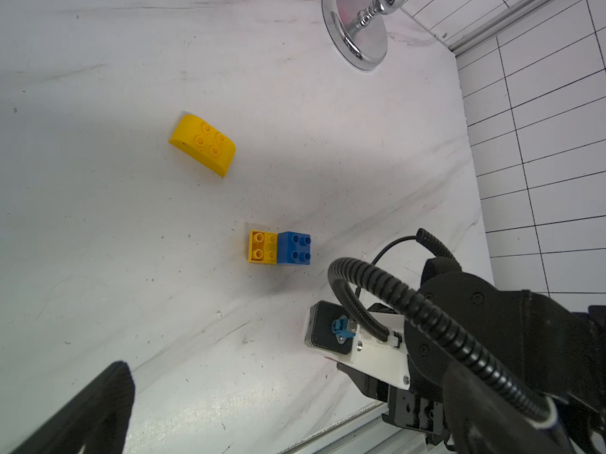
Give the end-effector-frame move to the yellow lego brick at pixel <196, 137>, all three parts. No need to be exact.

Left: 92 mm, up: 20 mm, forward: 224 mm

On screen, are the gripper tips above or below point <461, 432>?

Above

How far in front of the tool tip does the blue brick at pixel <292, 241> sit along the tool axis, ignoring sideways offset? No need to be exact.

199 mm

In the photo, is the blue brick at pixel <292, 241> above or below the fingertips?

Above

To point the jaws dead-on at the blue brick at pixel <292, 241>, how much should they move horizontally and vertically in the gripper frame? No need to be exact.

Right: 2 mm, down: 77 mm

